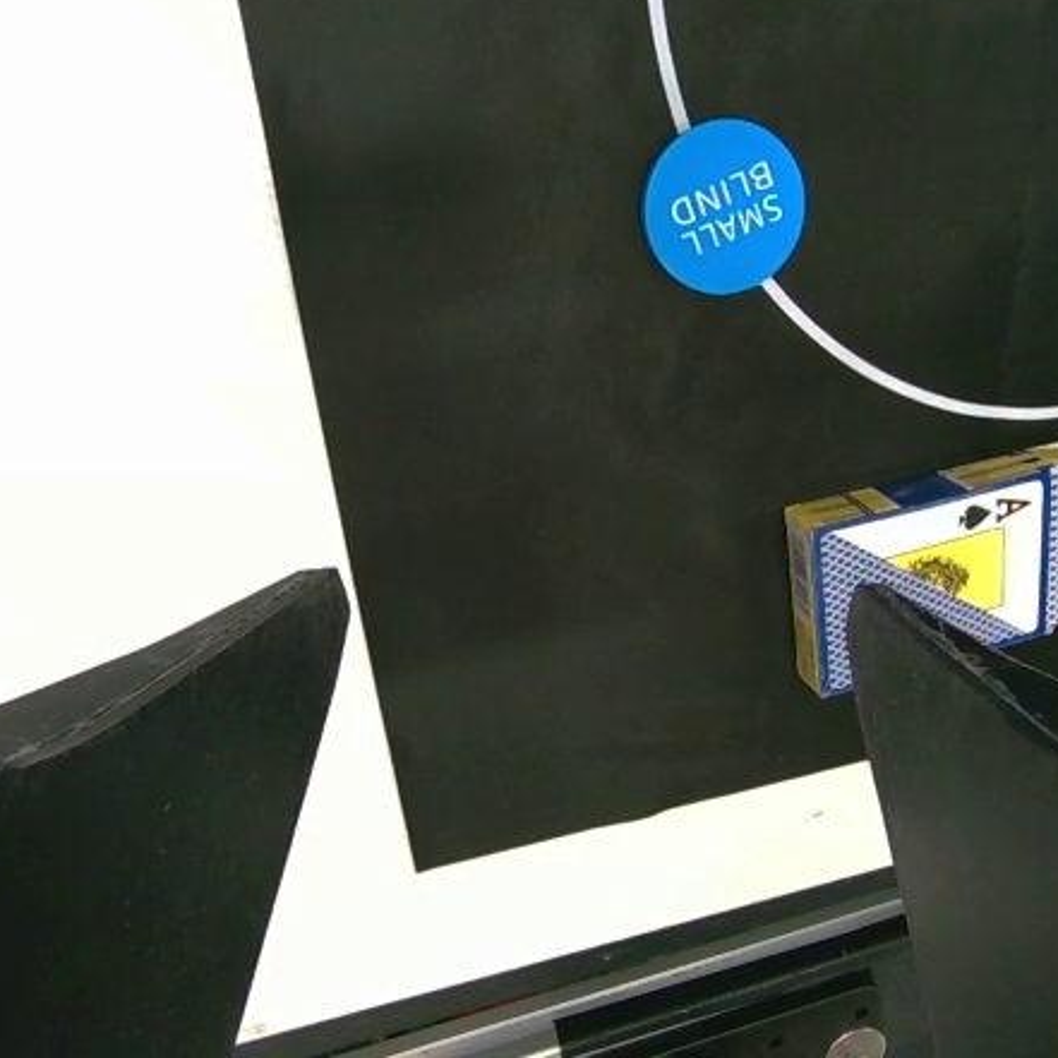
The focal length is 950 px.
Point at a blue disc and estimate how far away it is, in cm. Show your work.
Location: (728, 183)
Endpoints: (724, 118), (724, 293)
Size in the image = 293 - 118 = 175 px
Actual size ≈ 5.0 cm
Depth = focal length * actual size / size in the image = 950 * 5.0 / 175 = 27.1 cm
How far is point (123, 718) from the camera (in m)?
0.09
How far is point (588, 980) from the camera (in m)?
0.37
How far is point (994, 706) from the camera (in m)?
0.09
